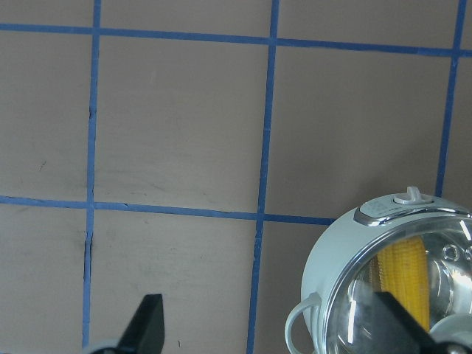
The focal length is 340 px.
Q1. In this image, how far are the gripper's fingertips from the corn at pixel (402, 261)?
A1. 277 millimetres

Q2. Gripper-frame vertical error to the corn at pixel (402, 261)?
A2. down: 58 millimetres

